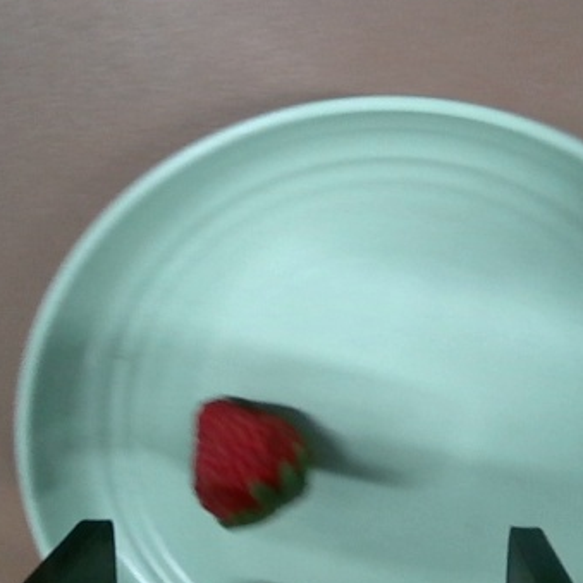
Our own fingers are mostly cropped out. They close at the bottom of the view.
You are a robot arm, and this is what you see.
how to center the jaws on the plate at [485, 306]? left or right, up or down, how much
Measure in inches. 1.8 inches to the right / 2.4 inches up
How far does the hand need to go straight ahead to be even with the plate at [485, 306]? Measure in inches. 0.9 inches
